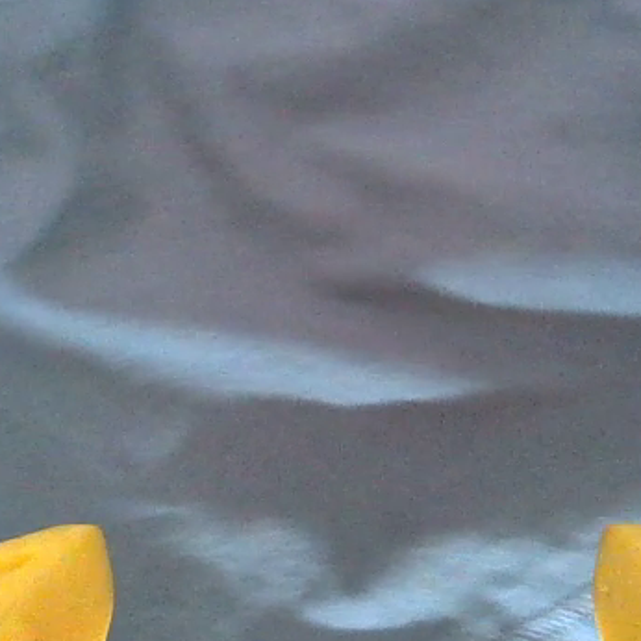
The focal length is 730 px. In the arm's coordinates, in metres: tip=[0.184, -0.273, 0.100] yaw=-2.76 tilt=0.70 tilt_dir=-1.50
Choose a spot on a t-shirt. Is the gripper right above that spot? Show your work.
T-shirt: pixel (358, 213)
Going straight down, the gripper lands at: (264, 511)
Offset right in the picture ~ 0.022 m
Offset up in the picture ~ 0.073 m
Picture right, in the arm's axes = (cos(yaw), sin(yaw)) = (cos(-2.76), sin(-2.76)) = (-0.928, -0.372)
Picture up, in the arm's axes = (-sin(yaw), cos(yaw)) = (0.372, -0.928)
Move = offset right * picture right + offset up * picture up = 0.022 * (-0.928, -0.372) + 0.073 * (0.372, -0.928) = (0.007, -0.076) m
Target = tip + move = (0.184, -0.273) + (0.007, -0.076) = (0.191, -0.349) m
Distance to move = sqrt(0.007**2 + (-0.076)**2) = 0.076 m
Lined up (within 0.02 m)? 0.076 >= 0.02, so no
